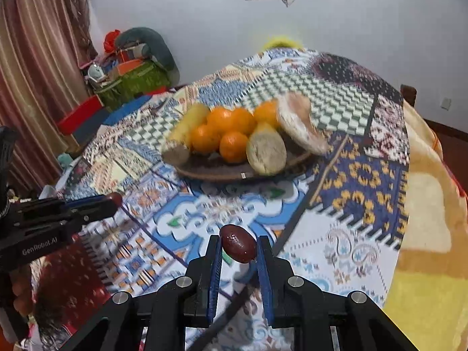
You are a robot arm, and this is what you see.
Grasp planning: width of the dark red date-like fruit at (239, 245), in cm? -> ~1.8 centimetres
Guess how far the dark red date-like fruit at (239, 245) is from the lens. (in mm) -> ~114 millimetres
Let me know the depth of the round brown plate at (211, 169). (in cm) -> ~24.3 centimetres
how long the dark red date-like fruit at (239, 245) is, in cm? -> ~2.6 centimetres
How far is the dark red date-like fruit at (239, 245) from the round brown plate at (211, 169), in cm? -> ~14.4 centimetres
